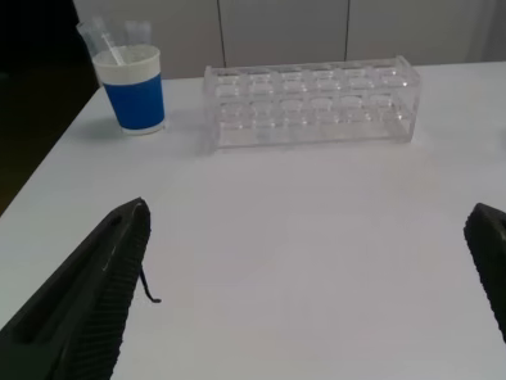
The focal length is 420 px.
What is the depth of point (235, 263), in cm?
34.4
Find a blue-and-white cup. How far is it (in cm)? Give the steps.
Location: (131, 78)
Opposite edges: (125, 47), (132, 134)
Size in pixels = √((132 - 125)² + (134 - 47)²) = 87 px
Physical size ≈ 10.3 cm
Depth = focal length · physical size / size in pixels = 420 · 10.3 / 87 = 49.7 cm
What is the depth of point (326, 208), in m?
0.393
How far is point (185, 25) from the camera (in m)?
1.249
